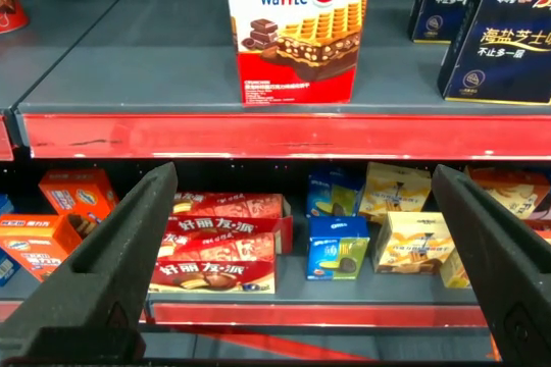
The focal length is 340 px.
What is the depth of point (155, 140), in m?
0.263
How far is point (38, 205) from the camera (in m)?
0.658
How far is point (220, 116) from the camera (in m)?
0.255
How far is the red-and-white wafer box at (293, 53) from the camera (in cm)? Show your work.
Actual span ≈ 8.5 cm
Opposite edges: (238, 53), (358, 53)
Span in pixels = 358 − 238 = 120 px
Distance = focal length × actual span ÷ span in pixels = 340 × 8.5 ÷ 120 = 24.1 cm
